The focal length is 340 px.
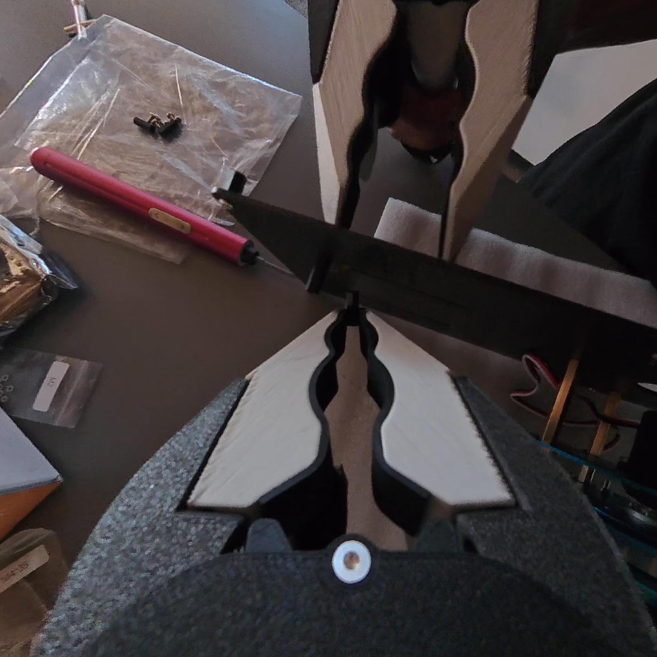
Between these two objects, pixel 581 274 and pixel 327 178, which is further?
pixel 581 274

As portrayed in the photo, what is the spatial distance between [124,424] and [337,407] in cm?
13.1

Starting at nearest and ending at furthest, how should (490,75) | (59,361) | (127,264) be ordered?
1. (490,75)
2. (59,361)
3. (127,264)

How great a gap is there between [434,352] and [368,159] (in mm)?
123

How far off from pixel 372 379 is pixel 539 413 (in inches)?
6.21

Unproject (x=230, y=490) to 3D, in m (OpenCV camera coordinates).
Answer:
(-0.019, 0.032, 0.066)

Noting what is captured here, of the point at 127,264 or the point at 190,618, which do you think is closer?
the point at 190,618

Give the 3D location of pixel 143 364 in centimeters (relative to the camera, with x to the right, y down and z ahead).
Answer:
(-11.8, 2.4, 22.6)

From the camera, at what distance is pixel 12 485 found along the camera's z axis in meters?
0.176

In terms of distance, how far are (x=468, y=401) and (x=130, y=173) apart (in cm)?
28.9

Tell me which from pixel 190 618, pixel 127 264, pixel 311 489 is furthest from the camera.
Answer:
pixel 127 264

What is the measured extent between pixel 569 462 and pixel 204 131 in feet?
1.143

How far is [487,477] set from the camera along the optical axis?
6.4cm

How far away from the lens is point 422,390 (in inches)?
3.46

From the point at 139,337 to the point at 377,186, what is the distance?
20.0 centimetres

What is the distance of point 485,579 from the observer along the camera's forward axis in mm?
46

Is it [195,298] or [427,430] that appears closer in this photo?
[427,430]

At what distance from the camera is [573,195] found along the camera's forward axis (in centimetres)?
27.9

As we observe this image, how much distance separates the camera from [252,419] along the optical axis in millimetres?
82

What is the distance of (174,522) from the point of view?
0.201ft

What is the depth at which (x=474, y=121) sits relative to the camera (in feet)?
0.392

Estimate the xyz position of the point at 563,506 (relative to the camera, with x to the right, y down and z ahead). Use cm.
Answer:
(4.4, 3.4, 5.8)

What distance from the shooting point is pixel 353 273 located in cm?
14.8
